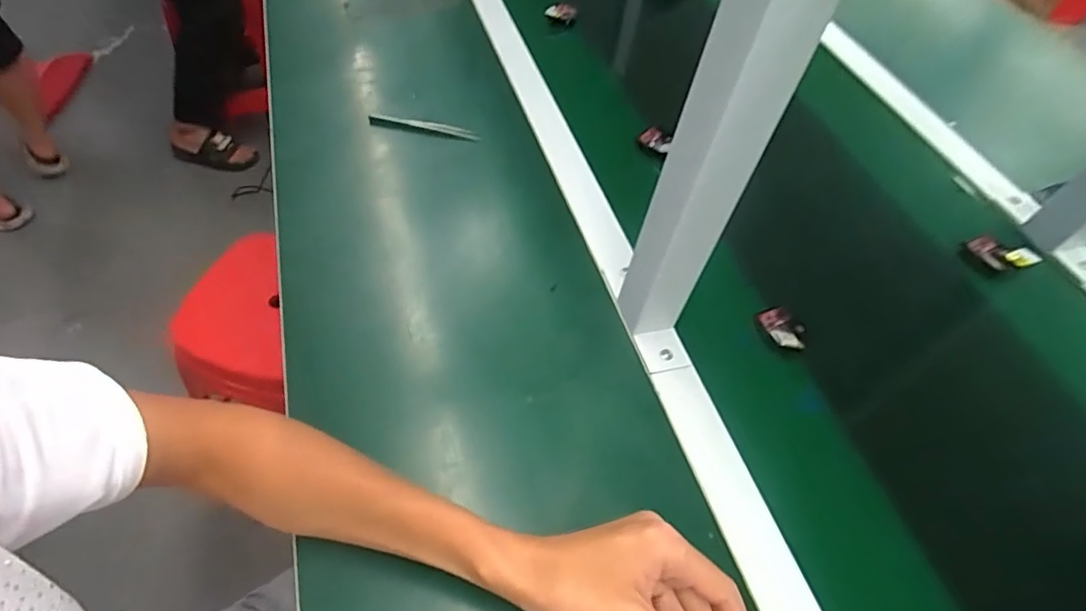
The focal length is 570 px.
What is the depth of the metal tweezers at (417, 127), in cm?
67.1
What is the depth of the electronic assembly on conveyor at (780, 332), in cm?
50.7
